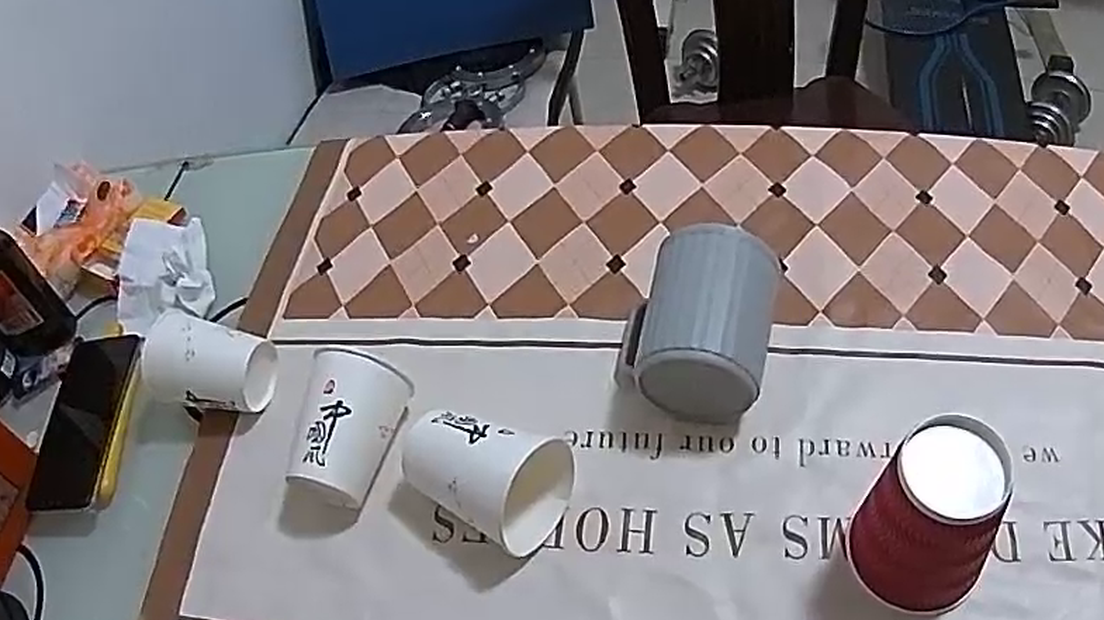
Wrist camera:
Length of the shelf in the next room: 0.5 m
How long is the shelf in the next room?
0.5 m
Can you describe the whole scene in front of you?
I see a table with a patterned cloth, on which white paper cups, a grey mug and a red cup are spread out. A phone, crumpled tissue and some packaging are crowded together on the left side. Behind the table are dark wooden furniture and some metal dumbbells on the floor.
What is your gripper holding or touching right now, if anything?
No gripper is visible in the photo, and nothing appears to be held.
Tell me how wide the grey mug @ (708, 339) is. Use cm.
8.0
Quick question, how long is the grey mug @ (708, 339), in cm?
12.2
